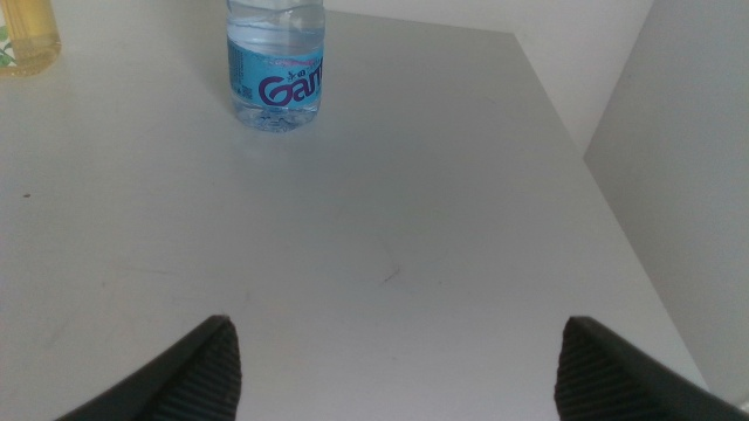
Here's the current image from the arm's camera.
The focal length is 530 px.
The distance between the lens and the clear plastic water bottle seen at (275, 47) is 34.5 cm.
